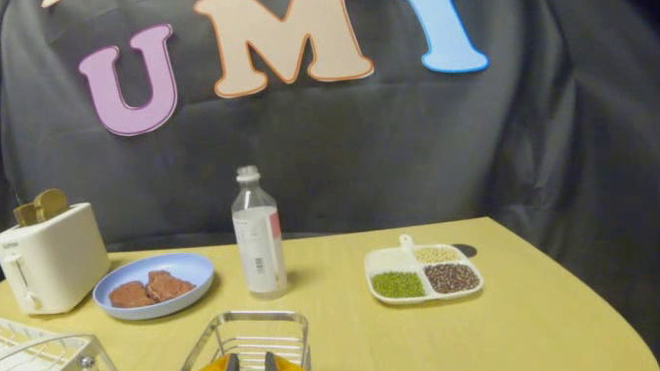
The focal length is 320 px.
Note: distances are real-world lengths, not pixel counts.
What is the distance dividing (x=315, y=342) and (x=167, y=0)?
3.003ft

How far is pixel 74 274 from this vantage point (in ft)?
1.263

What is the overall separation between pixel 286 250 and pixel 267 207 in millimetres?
193

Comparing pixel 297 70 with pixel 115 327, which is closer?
pixel 115 327

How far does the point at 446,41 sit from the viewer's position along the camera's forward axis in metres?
0.652

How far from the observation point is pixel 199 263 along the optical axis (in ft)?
1.595

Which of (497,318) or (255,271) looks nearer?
(497,318)

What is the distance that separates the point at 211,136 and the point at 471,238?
59.8cm

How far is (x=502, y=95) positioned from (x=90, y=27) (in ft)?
3.593

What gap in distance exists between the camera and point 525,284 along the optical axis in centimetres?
37.5

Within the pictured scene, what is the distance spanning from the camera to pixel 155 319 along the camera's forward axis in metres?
0.356

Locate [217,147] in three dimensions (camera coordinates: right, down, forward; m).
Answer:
(-0.250, -0.106, 0.701)

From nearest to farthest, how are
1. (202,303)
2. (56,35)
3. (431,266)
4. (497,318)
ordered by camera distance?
(497,318) → (202,303) → (431,266) → (56,35)

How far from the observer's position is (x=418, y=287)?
388 mm

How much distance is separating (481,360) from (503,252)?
279mm

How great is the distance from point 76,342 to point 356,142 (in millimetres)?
635

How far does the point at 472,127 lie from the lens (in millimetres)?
670

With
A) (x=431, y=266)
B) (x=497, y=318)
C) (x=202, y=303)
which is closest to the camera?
(x=497, y=318)

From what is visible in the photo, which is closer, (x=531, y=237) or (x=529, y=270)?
(x=529, y=270)

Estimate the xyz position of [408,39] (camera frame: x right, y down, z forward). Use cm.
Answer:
(19.8, -38.3, 65.6)

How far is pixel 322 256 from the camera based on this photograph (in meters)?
0.532

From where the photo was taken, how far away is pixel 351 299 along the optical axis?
1.296 ft

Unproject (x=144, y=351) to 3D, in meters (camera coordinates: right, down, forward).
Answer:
(-0.213, 0.224, 0.285)
